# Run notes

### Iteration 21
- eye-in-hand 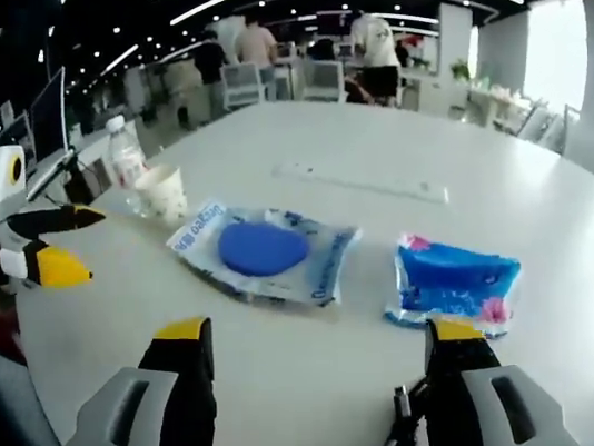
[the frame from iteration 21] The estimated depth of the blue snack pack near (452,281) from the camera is 0.6 feet.

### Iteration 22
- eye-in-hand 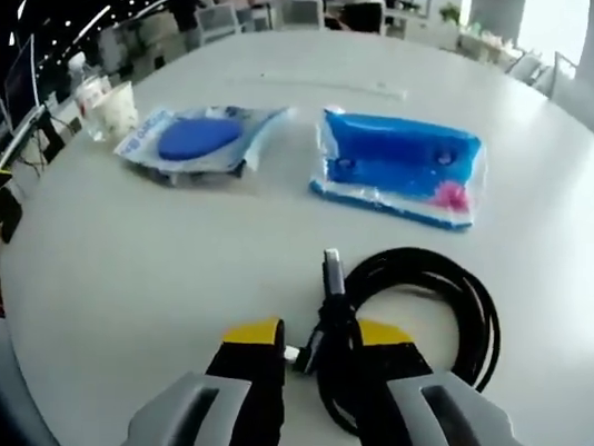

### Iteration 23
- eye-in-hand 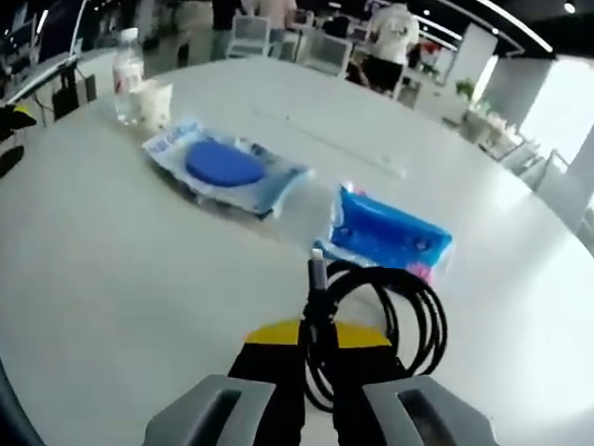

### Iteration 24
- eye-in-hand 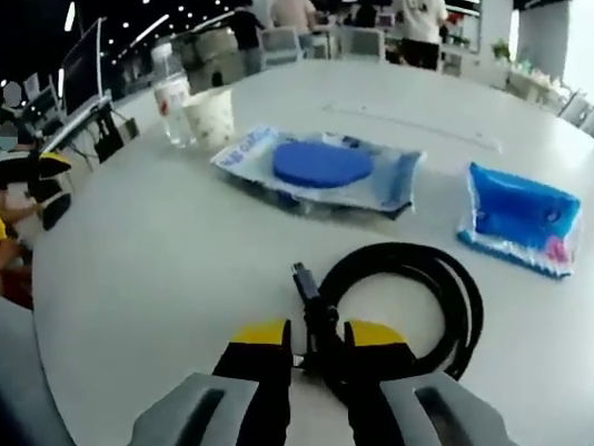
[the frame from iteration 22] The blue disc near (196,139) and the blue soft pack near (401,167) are 0.7 feet apart.
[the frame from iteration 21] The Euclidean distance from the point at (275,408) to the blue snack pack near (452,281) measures 0.6 feet.
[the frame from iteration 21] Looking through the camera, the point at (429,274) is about 0.6 feet away.
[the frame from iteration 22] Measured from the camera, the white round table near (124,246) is 0.5 feet away.
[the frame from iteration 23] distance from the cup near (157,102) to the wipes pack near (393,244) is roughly 1.2 feet
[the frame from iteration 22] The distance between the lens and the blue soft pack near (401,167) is 0.6 feet.
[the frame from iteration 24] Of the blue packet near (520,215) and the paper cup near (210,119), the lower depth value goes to the blue packet.
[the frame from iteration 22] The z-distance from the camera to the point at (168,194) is 0.6 feet.
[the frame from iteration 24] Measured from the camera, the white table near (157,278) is 0.6 feet away.
